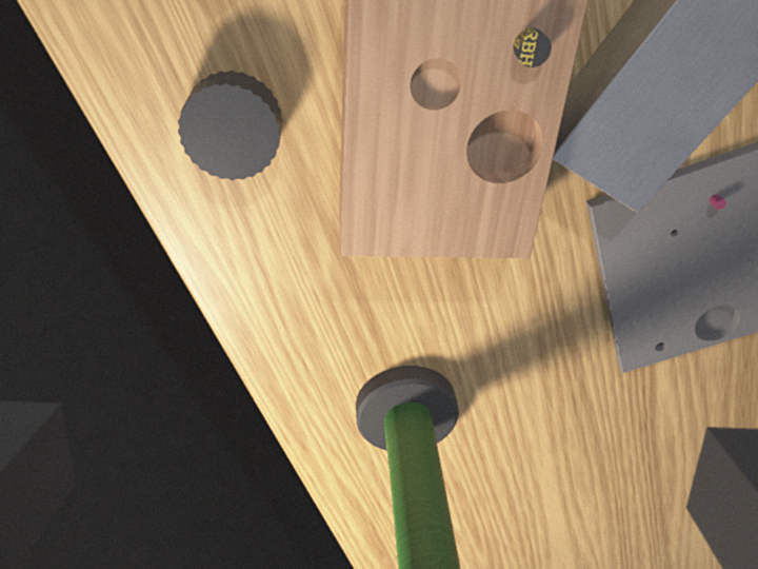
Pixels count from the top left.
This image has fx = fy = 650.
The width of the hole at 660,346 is 1.0 cm.
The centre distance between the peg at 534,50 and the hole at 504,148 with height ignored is 5.9 cm.
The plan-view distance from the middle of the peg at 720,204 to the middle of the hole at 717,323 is 12.2 cm.
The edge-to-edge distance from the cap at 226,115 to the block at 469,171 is 3.9 cm.
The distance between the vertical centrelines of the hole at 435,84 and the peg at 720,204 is 23.9 cm.
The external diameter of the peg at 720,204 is 0.8 cm.
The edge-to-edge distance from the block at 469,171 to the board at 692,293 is 5.5 cm.
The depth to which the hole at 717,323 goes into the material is 0.8 cm.
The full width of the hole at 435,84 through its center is 2.9 cm.
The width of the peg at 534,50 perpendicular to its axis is 1.8 cm.
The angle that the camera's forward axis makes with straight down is 35 degrees.
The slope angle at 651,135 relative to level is 0 degrees.
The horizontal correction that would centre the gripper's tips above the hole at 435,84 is 5.7 cm.
